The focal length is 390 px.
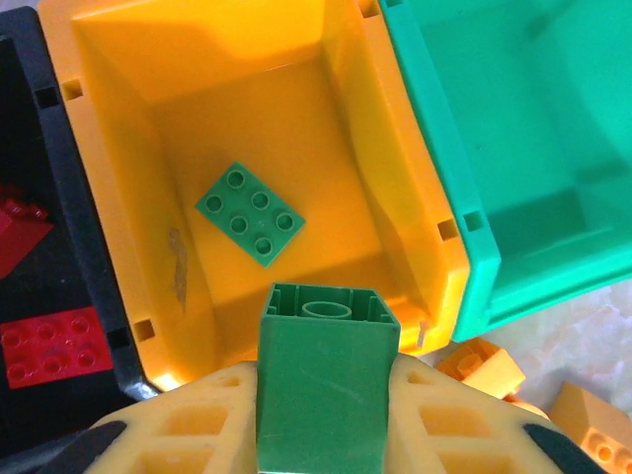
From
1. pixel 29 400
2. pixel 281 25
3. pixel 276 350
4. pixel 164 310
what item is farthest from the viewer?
pixel 29 400

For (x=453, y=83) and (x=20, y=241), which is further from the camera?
(x=453, y=83)

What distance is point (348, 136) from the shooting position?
21.2cm

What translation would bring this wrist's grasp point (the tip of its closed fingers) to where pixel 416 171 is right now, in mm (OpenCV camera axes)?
(36, -54, 49)

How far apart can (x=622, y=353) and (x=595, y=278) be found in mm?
72

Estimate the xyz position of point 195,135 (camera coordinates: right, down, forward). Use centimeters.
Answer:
(-6.7, -5.6, 21.3)

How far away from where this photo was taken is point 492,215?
0.22 meters

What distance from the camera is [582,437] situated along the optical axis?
196 millimetres

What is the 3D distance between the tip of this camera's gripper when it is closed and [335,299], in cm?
2.4

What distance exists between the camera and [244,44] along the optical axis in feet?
0.61

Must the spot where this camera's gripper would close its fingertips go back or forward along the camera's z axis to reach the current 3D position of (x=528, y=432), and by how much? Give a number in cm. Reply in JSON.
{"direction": "back", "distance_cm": 3.6}

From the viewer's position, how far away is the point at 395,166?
0.16 metres

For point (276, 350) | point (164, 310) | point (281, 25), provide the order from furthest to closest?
point (281, 25) → point (164, 310) → point (276, 350)

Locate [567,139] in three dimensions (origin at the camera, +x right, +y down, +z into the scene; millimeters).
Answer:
(145, -56, 222)

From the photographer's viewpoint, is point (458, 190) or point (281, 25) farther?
point (281, 25)

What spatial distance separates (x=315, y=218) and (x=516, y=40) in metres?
0.16

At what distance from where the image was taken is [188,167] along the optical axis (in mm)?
212

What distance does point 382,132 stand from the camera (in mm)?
157

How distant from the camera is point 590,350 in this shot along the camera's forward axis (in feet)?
0.74

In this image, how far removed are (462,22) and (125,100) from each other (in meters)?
0.19

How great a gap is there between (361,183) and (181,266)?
0.342ft

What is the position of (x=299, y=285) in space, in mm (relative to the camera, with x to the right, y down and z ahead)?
(-5, 15, 117)

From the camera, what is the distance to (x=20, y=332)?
0.606 ft

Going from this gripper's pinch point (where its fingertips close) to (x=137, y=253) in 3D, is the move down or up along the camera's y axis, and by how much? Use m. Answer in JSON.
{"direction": "up", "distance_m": 0.024}

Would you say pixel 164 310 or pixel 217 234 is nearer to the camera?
pixel 164 310

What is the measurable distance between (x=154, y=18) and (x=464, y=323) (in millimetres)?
181

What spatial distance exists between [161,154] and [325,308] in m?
0.14
